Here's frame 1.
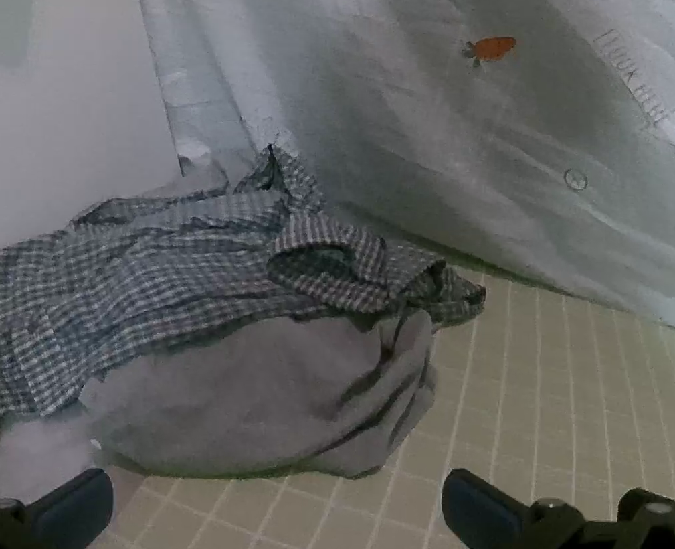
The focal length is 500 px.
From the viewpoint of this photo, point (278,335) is 0.436 metres away.
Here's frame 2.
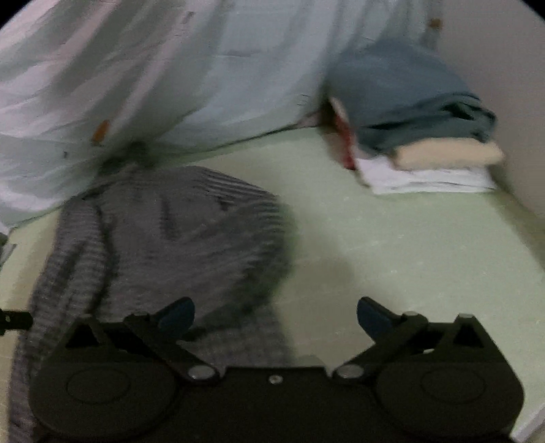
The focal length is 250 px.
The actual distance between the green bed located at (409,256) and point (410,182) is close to 0.123 metres.
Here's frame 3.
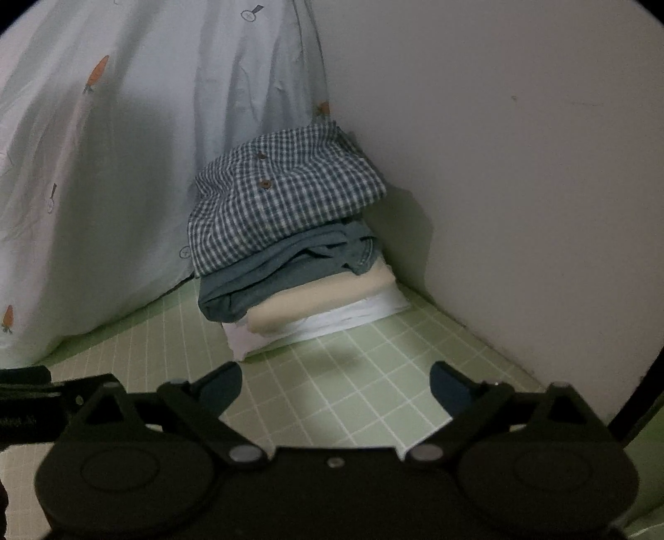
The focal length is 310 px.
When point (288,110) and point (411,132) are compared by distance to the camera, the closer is point (411,132).
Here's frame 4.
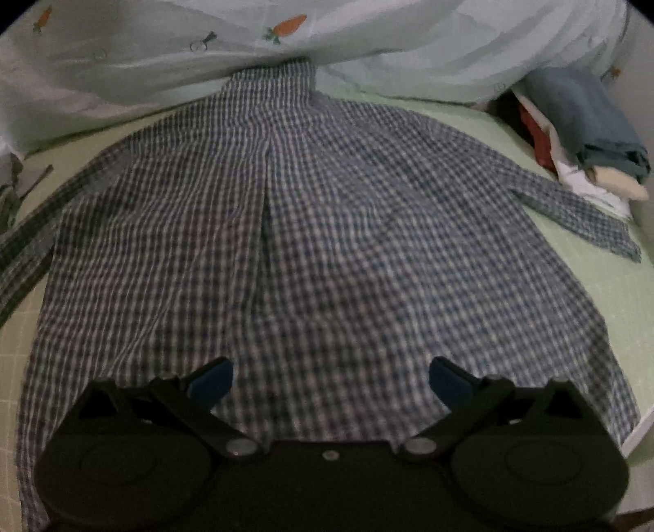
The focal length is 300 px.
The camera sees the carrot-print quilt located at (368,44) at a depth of 0.406 metres.
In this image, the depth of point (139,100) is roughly 0.382 metres.
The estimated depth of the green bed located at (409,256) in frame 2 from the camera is 0.263 metres.
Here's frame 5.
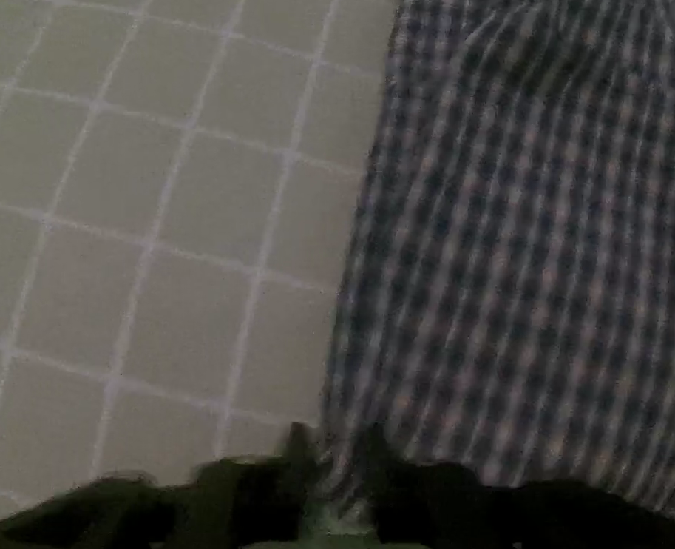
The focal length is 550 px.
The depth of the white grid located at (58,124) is 0.182 metres.
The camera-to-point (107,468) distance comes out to 0.158 metres.
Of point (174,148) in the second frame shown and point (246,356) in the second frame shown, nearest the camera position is point (246,356) in the second frame shown.
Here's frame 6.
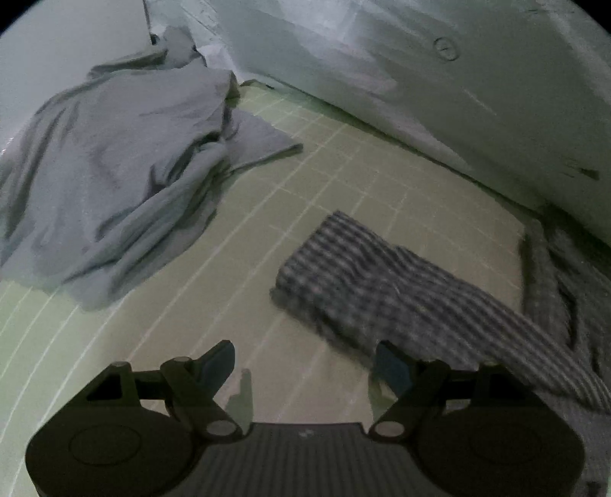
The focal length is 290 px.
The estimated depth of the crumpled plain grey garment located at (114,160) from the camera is 0.224 metres.
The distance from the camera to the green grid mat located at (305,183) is 0.291 metres.
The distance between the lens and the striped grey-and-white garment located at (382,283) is 0.219 metres.
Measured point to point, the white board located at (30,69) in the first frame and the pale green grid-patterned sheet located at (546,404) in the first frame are 0.675 metres apart.
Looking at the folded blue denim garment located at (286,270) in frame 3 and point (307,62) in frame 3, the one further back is point (307,62) in frame 3.
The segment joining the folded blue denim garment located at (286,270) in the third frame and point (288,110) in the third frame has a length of 0.313 metres.
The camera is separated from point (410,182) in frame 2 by 0.324 metres.
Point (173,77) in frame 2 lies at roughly 0.386 metres from the camera.
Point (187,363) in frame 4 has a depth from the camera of 0.174 metres.
